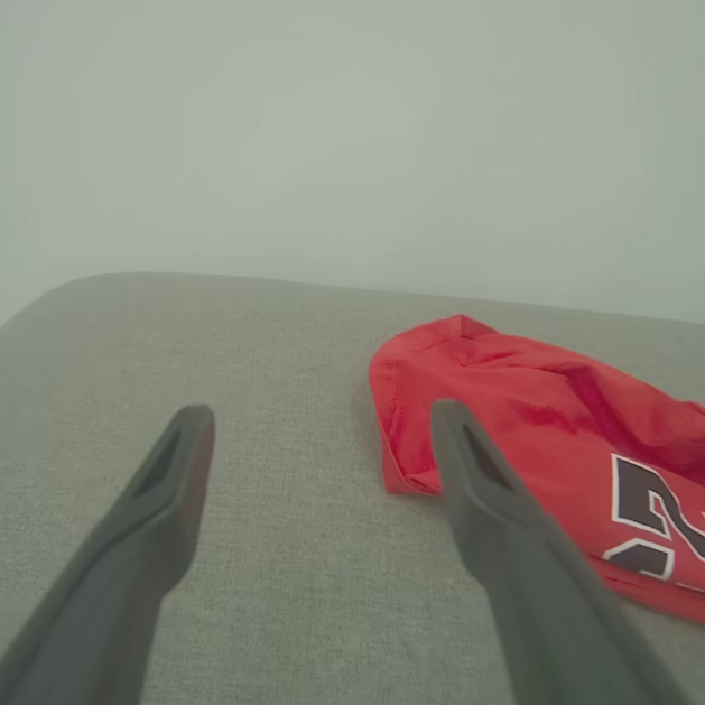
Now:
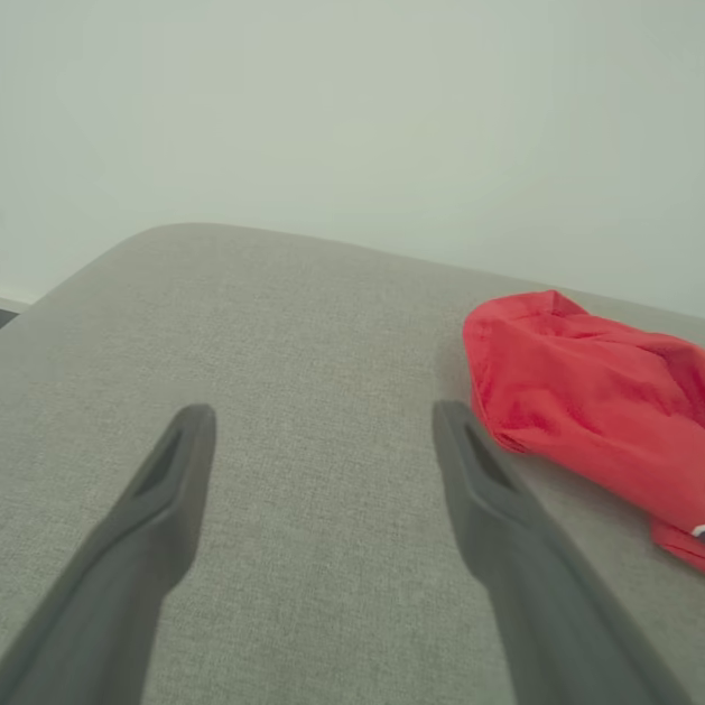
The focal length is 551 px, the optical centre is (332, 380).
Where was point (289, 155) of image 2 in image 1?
[200, 194]
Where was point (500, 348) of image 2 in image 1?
[406, 387]
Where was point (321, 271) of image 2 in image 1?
[234, 317]
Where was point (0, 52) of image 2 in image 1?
out of view
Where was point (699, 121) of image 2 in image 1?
[592, 126]
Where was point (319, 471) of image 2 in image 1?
[233, 540]
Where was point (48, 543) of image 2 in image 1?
out of view
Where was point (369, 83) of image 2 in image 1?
[270, 117]
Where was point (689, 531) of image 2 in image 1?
[600, 556]
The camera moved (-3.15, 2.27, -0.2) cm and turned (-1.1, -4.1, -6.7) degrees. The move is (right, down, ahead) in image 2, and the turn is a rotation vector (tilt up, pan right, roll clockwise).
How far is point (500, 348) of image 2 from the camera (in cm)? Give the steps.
Same point in image 1: (406, 387)
Lens distortion: small
Without the rotation = (406, 387) rotated by (1.1, 4.1, 6.7) degrees = (446, 387)
Parallax in x = 446 - 500 = -54 px
Pixels from centre = 446 - 332 = 114 px
Depth = (focal length * move right - pixels from centre * move ahead) / parallax = (551 * (-3.15) - 114 * (-0.2)) / (-54) = (-1735.65 - (-22.8)) / (-54) = -1712.85 / (-54) = 31.7 cm
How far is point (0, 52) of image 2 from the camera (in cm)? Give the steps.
Same point in image 1: out of view, so can't triangulate
Estimated depth: about 68.1 cm
